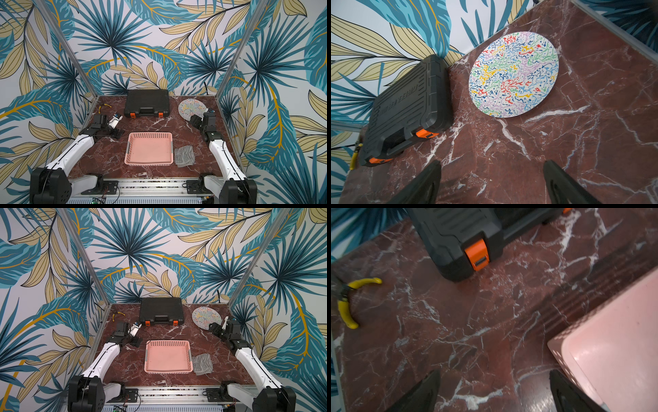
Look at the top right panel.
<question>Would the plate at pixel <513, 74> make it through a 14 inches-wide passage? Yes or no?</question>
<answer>Yes</answer>
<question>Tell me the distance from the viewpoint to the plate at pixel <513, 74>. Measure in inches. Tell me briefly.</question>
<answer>The plate at pixel <513, 74> sits about 12.8 inches away.</answer>
